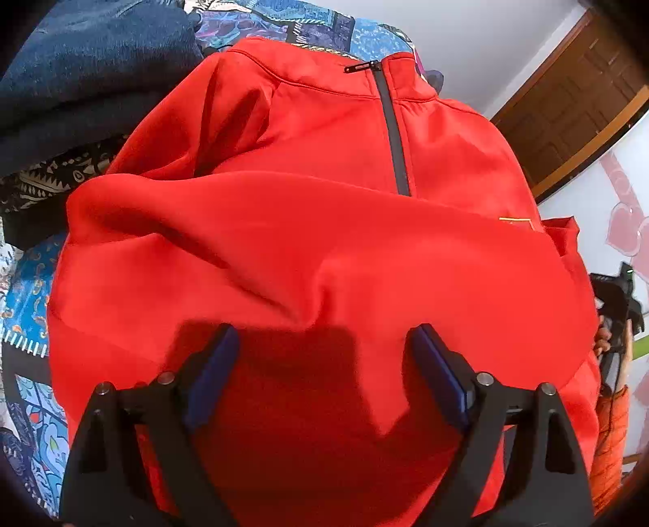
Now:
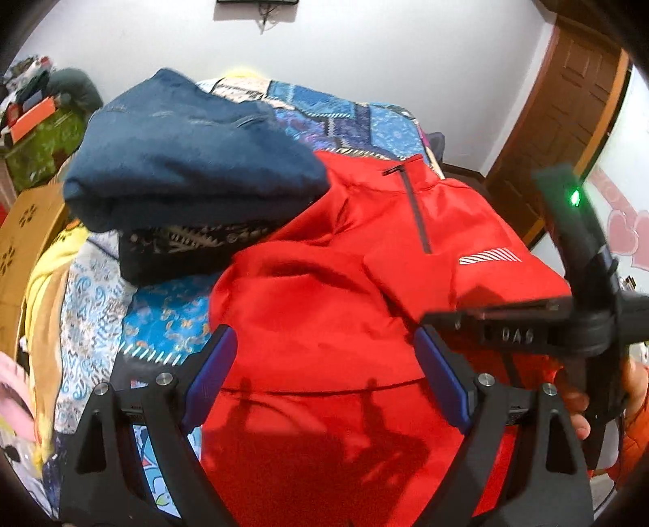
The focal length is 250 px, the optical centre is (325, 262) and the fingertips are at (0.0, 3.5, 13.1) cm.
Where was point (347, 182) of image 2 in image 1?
[276, 74]
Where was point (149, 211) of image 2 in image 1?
out of view
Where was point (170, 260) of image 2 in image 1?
[33, 216]
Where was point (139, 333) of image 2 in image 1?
[14, 314]
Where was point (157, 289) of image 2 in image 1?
[33, 253]
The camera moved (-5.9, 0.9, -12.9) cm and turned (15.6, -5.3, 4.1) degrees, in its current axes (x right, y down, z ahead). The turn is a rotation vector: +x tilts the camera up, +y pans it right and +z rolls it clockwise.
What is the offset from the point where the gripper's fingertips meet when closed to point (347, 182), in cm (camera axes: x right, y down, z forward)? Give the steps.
In image 1: (276, 74)
Lens distortion: too large to triangulate
Depth by eye ≈ 30.6 cm
Right of the camera ≈ 2.7 cm
Down from the camera ≈ -10.2 cm
From the fingertips = (right, down, depth) - fingertips = (2.7, -10.2, 30.6) - (0.0, 3.5, 13.1) = (2.7, -13.7, 17.5) cm
Between the fingers? no
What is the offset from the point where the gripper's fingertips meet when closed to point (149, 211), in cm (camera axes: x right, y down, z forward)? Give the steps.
In image 1: out of view, so can't triangulate
Depth by eye ≈ 15.7 cm
Right of the camera ≈ -13.8 cm
Down from the camera ≈ -4.0 cm
From the fingertips = (right, down, depth) - fingertips = (-13.8, -4.0, 15.7) - (0.0, 3.5, 13.1) = (-13.8, -7.5, 2.6) cm
Between the fingers? no
